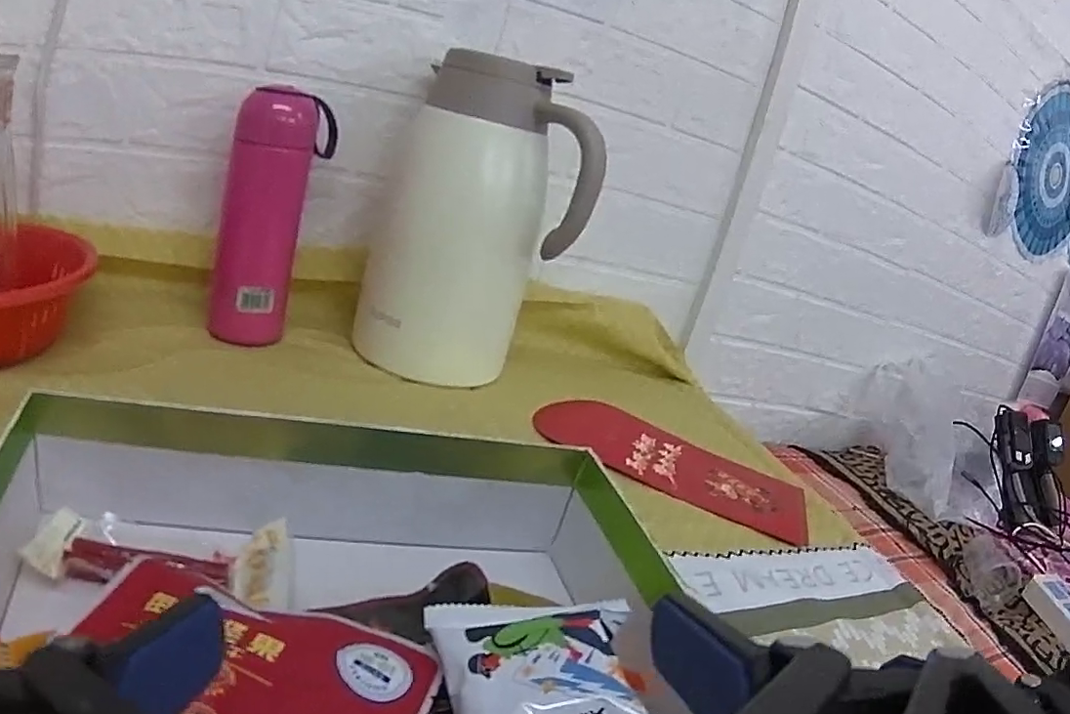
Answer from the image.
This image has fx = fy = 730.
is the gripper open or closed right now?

The gripper is open.

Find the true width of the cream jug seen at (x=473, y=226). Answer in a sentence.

It's about 14.7 cm across.

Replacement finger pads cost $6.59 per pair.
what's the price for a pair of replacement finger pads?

A pair costs $6.59.

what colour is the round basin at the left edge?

orange-red

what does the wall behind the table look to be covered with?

white brick or brick-effect panels

